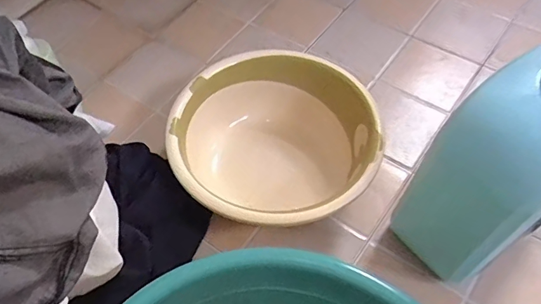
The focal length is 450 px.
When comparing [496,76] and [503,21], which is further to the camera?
[503,21]

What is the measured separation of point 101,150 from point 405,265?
48.0 centimetres

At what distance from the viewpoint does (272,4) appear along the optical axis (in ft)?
3.62

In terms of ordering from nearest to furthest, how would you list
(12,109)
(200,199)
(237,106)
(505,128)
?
(12,109)
(505,128)
(200,199)
(237,106)

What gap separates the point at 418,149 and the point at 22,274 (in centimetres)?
66.8

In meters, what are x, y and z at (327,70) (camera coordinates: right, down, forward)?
(0.091, -0.133, 0.753)

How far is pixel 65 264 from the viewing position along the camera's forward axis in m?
0.42

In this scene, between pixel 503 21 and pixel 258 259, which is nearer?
pixel 258 259

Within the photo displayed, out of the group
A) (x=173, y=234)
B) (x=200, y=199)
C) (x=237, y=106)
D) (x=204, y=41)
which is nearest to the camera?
(x=200, y=199)

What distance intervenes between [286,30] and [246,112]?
443 millimetres

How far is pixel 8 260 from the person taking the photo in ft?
1.20

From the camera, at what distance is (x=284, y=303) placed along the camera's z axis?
53.8 centimetres

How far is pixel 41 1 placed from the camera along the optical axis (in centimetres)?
100.0

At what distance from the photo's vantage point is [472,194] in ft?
1.65

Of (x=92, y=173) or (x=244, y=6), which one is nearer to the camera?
(x=92, y=173)

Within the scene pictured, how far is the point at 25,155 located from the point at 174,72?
56.9 cm

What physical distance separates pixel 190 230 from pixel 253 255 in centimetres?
22.1

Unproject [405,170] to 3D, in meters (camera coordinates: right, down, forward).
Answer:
(0.227, 0.033, 0.789)

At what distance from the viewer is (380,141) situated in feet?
2.16

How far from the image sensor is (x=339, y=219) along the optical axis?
2.385 feet

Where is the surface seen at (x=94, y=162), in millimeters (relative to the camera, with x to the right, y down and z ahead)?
(-174, 11, 422)

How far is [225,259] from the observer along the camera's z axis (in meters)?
0.49

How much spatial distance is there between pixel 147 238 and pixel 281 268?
24.3 cm
